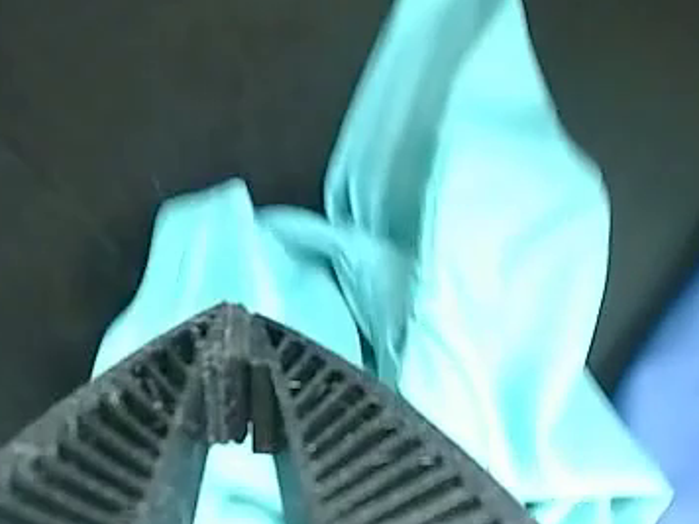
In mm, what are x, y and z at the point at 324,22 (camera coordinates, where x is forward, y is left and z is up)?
(304, 8, 83)

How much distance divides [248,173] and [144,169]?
0.115 ft

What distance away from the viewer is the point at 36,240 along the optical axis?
11.18 inches

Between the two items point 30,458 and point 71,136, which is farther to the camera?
point 71,136

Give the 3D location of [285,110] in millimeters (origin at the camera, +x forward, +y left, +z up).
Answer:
(301, 22, 52)

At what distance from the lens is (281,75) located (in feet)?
0.987

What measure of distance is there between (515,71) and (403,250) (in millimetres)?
78

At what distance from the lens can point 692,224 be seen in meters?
0.339

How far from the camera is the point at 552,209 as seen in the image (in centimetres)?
28.9

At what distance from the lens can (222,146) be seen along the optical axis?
0.973 ft

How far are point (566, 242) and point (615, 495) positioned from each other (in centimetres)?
7.8

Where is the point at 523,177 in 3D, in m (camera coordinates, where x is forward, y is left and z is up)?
(0.290, -0.055, 0.027)

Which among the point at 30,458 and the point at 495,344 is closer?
the point at 30,458

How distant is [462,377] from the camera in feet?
0.880

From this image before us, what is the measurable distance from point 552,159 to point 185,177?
121mm

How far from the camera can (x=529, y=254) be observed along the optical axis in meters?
0.284

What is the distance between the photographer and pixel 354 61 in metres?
0.307

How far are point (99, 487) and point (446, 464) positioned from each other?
37 mm

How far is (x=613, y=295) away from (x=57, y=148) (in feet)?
0.661

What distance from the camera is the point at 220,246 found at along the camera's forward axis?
0.279 m
